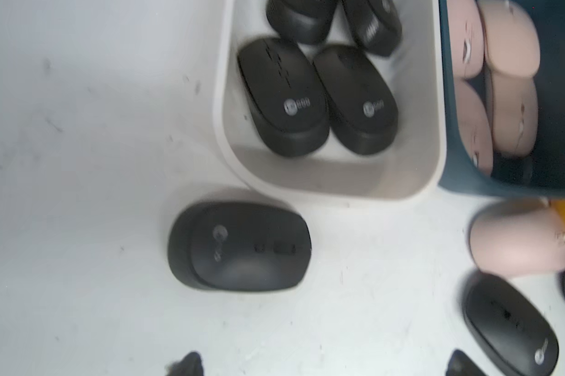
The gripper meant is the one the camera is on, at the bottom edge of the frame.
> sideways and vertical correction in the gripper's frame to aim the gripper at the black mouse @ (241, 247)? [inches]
Go 2.1 inches left and 1.4 inches down.
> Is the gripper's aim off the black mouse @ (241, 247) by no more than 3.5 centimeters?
no
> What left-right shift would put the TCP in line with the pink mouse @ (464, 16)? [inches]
That's 5.4 inches right.
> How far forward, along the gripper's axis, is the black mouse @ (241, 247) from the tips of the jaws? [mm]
Something like 103 millimeters.
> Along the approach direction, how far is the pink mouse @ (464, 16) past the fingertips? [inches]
Estimated 10.7 inches.
